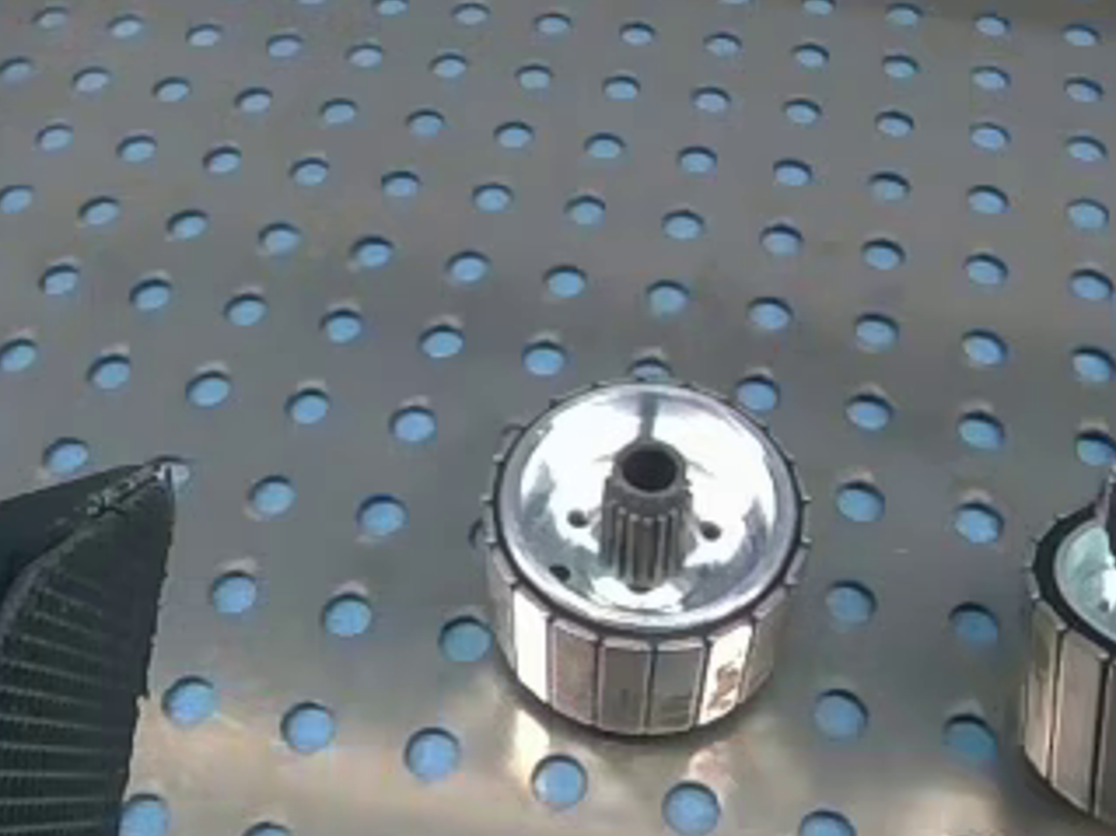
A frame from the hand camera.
How wide does the hand have to open to take the roller?
a. 5 mm b. 21 mm c. 11 mm d. 40 mm
d.
How far off is the roller from whoever took this picture?
a. 54 mm b. 97 mm c. 174 mm
c.
